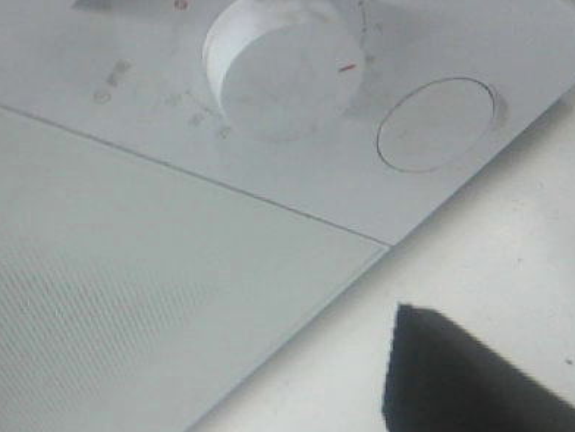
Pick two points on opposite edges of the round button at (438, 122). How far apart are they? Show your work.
Actual span ≈ 3.5 cm
Opposite edges: (386, 162), (486, 87)
Span in pixels = √((486 - 386)² + (162 - 87)²) = 125 px
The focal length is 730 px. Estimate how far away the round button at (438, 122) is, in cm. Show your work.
Depth = focal length · actual span / span in pixels = 730 · 3.5 / 125 = 20.4 cm
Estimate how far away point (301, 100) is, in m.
0.178
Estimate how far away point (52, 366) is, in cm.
26.7
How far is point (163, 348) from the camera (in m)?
0.272
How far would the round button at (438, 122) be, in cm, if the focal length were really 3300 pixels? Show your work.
Depth = focal length · actual span / span in pixels = 3300 · 3.5 / 125 = 92.4 cm
